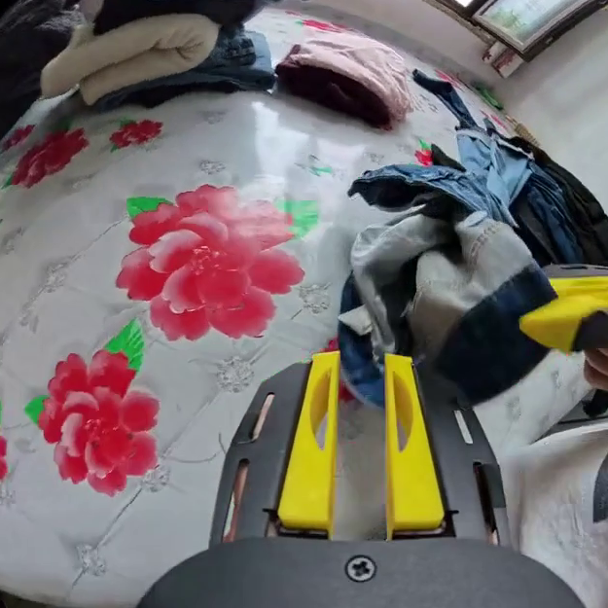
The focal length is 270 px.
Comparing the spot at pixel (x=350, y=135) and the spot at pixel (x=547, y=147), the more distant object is the spot at pixel (x=547, y=147).
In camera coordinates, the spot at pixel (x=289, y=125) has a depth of 15 in.
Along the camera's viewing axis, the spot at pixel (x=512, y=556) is 1 in out.
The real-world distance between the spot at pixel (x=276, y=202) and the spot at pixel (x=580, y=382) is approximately 33 in.
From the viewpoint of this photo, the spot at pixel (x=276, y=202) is 13 in away.
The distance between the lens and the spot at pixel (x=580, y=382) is 18 in.
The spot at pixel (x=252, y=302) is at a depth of 10 in.
